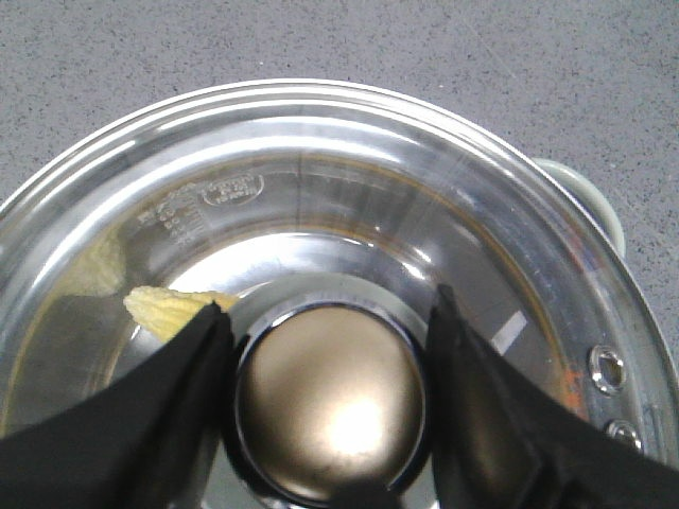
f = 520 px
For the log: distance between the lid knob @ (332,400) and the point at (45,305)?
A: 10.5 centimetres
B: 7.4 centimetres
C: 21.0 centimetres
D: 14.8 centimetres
D: 14.8 centimetres
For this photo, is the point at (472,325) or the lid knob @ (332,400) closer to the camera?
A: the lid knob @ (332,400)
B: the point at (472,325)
A: the lid knob @ (332,400)
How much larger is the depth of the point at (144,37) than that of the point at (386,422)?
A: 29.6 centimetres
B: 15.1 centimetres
A: 29.6 centimetres
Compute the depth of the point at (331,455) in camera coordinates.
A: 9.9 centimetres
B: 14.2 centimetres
A: 9.9 centimetres
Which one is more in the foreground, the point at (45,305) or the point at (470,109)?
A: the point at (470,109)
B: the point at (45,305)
B: the point at (45,305)
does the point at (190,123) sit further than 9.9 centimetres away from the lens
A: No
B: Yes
B: Yes
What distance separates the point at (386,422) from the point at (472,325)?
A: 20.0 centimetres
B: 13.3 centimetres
B: 13.3 centimetres
